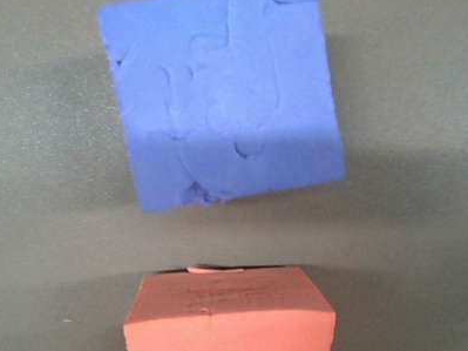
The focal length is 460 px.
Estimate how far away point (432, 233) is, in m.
0.20
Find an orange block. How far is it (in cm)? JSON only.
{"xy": [228, 346], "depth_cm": 13.0}
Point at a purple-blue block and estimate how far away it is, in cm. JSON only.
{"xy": [221, 68], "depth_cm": 12.8}
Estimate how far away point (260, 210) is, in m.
0.19
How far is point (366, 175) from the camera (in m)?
0.20
